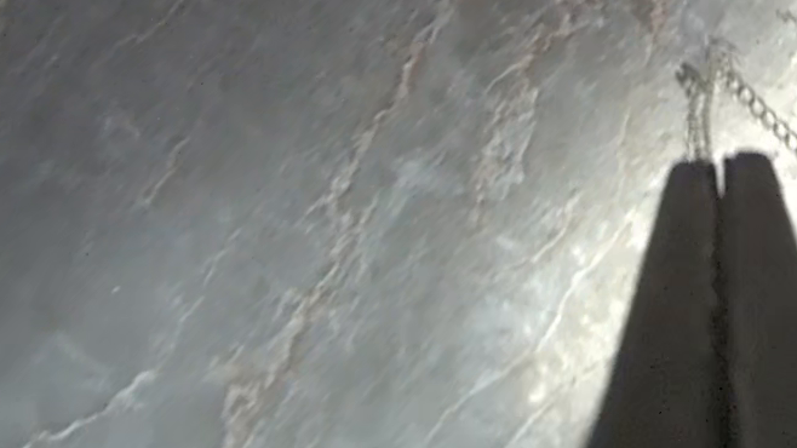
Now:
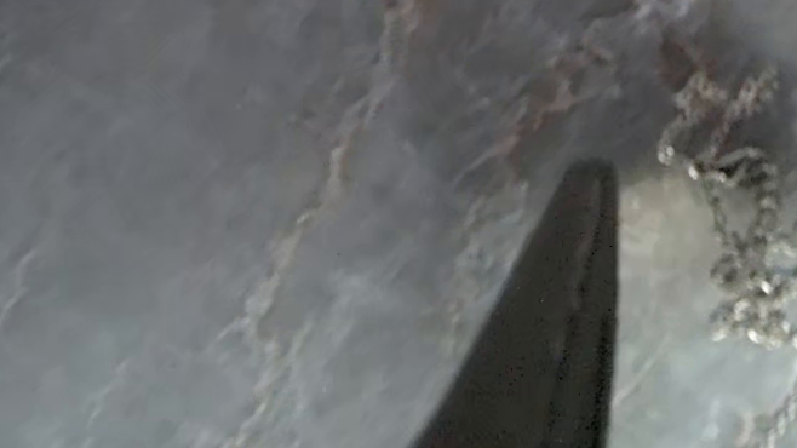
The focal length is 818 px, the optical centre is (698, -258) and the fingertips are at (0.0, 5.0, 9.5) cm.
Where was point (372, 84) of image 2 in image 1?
[436, 15]
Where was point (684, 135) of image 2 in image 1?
[645, 54]
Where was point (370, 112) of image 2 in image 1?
[433, 35]
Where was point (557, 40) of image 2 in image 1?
out of view
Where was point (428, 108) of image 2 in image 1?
[473, 33]
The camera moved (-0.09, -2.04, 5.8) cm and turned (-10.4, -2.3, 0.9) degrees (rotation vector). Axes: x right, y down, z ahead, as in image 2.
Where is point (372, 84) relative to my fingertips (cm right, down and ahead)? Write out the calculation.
In image 1: (436, 15)
Lens distortion: small
Without the rotation = (436, 15) rotated by (10.4, 2.3, -0.9) degrees = (485, -141)
Shift in y = -141 - 84 = -225 px
Pixels from centre = -141 - (-258) = 117 px
Depth = (focal length * move down - pixels from centre * move ahead) / shift = (818 * (-2.04) - 117 * 5.8) / (-225) = (-1668.72 - 678.6) / (-225) = -2347.32 / (-225) = 10.4 cm
Right of the camera ~ -4.2 cm
Down from the camera ~ 4.1 cm
From the fingertips = (right, down, depth) - fingertips = (-4.2, 4.1, 10.4) - (0.0, 5.0, 9.5) = (-4.2, -0.9, 0.9) cm
Between the fingers? maybe
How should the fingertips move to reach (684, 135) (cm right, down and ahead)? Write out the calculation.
In image 1: (645, 54)
Lens distortion: small
Without the rotation = (645, 54) rotated by (10.4, 2.3, -0.9) degrees = (683, -107)
Shift in y = -107 - 135 = -242 px
Pixels from centre = -107 - (-258) = 151 px
Depth = (focal length * move down - pixels from centre * move ahead) / shift = (818 * (-2.04) - 151 * 5.8) / (-242) = (-1668.72 - 875.8) / (-242) = -2544.52 / (-242) = 10.5 cm
Right of the camera ~ -0.2 cm
Down from the camera ~ 4.7 cm
From the fingertips = (right, down, depth) - fingertips = (-0.2, 4.7, 10.5) - (0.0, 5.0, 9.5) = (-0.2, -0.3, 1.0) cm
Between the fingers? maybe
